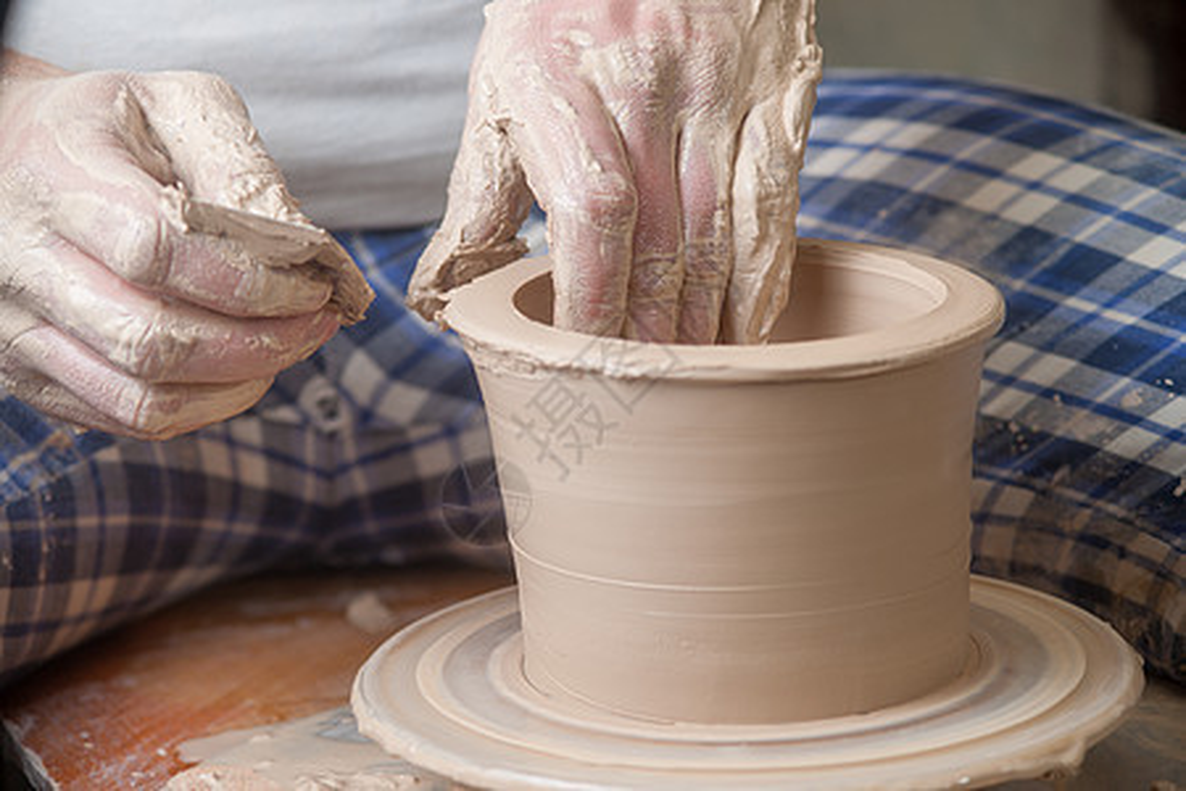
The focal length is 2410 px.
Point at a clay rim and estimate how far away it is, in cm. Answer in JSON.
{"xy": [734, 362], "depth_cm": 70.5}
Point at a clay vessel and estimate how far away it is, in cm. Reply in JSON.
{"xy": [741, 494], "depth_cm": 72.1}
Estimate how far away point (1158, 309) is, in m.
0.97
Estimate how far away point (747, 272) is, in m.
0.80
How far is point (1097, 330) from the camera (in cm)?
98.5
